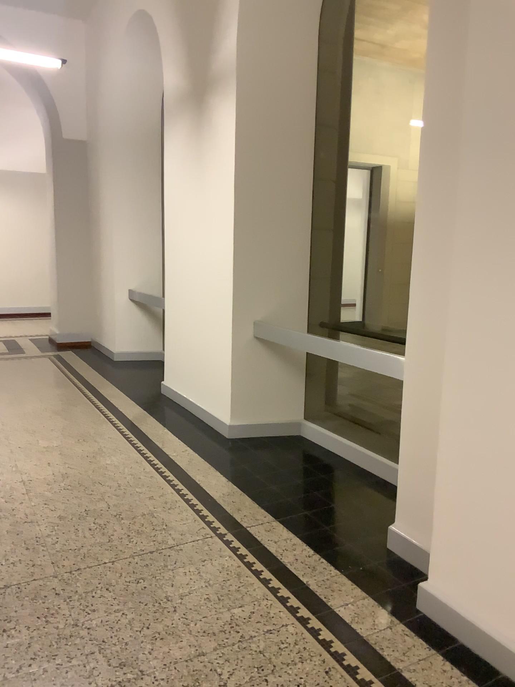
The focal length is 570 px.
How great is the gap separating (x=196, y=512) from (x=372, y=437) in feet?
5.46

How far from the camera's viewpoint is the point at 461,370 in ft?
7.20

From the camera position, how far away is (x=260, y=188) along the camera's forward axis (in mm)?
4387

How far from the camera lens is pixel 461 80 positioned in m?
2.28

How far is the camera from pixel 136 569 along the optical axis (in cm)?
269

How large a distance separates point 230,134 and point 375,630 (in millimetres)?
3479

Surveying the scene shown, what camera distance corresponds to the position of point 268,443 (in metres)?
4.49

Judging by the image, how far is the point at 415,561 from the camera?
8.68 ft

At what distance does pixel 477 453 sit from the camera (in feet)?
7.05

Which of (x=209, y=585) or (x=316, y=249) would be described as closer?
(x=209, y=585)

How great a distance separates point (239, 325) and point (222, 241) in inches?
26.6

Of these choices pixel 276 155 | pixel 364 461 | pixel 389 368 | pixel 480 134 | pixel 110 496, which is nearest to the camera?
pixel 480 134

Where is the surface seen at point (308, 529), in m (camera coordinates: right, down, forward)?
(0.29, 1.06, 3.13)

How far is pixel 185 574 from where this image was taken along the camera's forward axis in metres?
2.67

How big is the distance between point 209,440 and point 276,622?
7.46 ft

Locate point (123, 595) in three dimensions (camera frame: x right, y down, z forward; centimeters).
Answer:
(-58, 113, 249)

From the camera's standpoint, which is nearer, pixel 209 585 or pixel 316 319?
pixel 209 585

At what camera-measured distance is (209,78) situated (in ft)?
14.9

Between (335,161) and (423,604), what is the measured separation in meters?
3.41

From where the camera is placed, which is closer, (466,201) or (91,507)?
(466,201)

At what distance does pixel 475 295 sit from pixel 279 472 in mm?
2206

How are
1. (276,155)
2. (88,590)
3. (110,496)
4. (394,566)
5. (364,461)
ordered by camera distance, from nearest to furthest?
(88,590)
(394,566)
(110,496)
(364,461)
(276,155)

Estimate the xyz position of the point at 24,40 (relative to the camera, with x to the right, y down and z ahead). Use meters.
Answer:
(-1.71, -2.17, 4.18)
